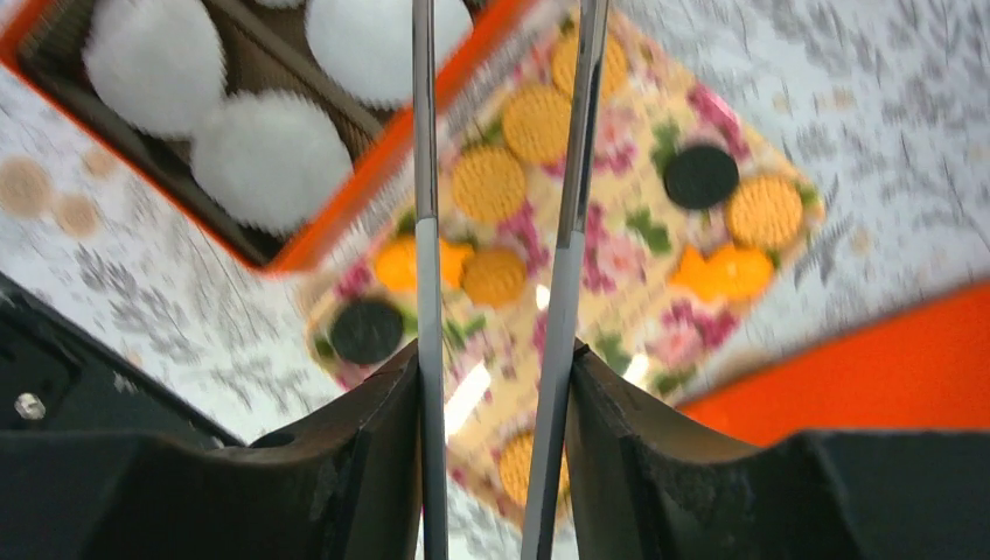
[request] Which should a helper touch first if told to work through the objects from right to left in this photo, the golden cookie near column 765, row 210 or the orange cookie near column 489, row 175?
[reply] the golden cookie
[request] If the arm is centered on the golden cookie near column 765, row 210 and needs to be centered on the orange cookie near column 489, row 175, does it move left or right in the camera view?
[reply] left
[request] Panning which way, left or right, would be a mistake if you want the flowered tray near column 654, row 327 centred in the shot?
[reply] left
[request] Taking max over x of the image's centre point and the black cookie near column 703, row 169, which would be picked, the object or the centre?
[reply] the object
